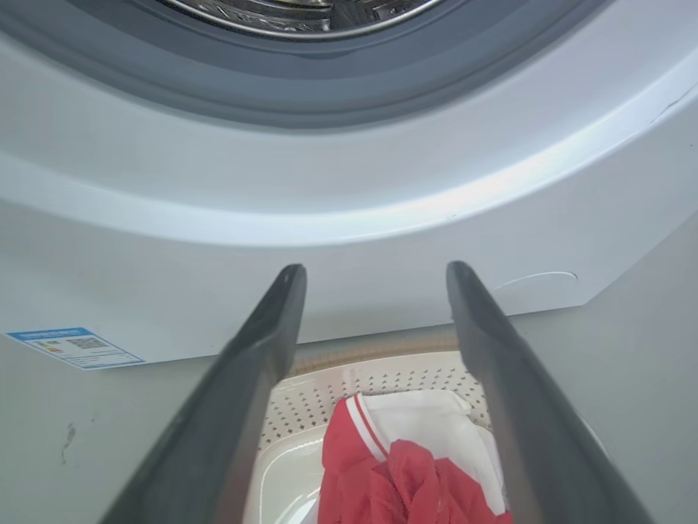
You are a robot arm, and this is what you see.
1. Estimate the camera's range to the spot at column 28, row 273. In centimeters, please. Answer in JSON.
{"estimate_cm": 25.9}
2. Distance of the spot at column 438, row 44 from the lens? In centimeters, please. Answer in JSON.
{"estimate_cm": 17.6}
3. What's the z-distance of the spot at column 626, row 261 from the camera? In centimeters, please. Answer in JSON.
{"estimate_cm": 33.5}
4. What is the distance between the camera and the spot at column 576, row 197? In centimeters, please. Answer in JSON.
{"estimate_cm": 23.6}
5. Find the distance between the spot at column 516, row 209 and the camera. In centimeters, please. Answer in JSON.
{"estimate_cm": 24.2}
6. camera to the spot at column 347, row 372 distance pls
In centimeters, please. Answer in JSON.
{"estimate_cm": 30.7}
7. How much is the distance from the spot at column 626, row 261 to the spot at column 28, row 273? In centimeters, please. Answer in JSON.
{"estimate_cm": 50.2}
